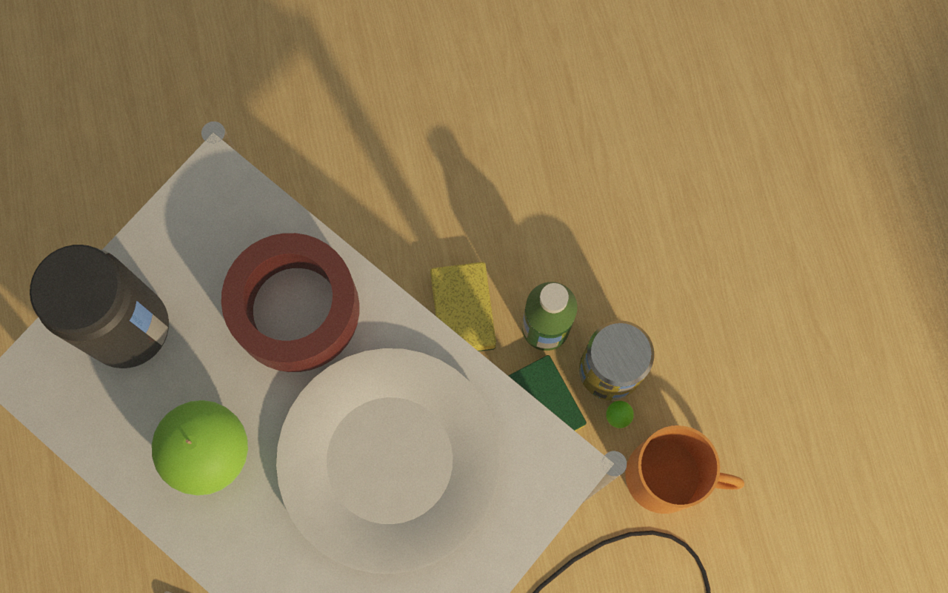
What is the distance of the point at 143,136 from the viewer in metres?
1.487

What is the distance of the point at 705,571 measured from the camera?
4.462ft

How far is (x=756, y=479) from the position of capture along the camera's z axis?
1389 millimetres

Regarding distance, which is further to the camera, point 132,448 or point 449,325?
point 449,325

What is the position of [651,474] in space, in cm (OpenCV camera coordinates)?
(20.5, 20.5, 138.6)

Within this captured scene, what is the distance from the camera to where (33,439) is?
139.9 centimetres

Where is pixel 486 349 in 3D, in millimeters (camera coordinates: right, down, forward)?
(14, 63, 1419)

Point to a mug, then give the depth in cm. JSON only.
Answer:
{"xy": [675, 471], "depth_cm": 138.7}

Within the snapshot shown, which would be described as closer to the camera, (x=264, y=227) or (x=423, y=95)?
(x=264, y=227)

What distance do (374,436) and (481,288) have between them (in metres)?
0.410

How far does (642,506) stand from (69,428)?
655mm

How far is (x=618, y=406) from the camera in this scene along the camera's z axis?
137.9cm

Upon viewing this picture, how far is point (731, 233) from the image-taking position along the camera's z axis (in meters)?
1.458

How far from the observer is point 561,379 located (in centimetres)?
139.2

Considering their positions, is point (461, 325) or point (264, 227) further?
point (461, 325)

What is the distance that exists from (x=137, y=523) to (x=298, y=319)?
0.724 ft

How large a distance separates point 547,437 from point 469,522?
101 mm

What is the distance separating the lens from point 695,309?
4.712 feet
